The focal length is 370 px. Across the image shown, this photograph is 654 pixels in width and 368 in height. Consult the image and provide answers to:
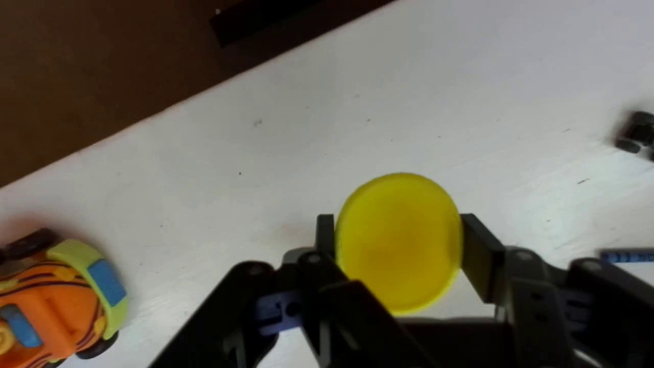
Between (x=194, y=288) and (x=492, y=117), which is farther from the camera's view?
(x=194, y=288)

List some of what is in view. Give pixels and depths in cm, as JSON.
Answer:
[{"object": "yellow bowl", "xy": [399, 239], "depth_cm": 16.3}, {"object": "toy car", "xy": [56, 306], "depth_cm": 22.8}]

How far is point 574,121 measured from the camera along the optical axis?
0.776 feet

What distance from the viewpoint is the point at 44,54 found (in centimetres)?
111.3

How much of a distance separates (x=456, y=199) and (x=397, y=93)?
0.268 feet

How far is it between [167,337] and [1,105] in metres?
1.290

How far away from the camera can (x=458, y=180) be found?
0.250 m

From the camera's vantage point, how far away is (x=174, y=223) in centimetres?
26.6

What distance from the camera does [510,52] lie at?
226 mm

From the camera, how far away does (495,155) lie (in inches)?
9.60

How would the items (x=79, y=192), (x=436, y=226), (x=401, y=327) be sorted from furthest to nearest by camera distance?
(x=79, y=192) > (x=436, y=226) > (x=401, y=327)

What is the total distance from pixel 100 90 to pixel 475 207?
1.229 m

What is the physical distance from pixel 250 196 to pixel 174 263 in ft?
0.261

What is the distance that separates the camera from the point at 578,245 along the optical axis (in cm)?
26.1

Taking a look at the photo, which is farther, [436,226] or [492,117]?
[492,117]

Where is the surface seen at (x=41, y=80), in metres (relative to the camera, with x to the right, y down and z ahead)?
(-0.871, -0.322, 1.136)

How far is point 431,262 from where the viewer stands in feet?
0.526

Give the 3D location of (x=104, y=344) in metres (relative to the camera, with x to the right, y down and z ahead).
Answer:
(-0.160, 0.112, 0.267)
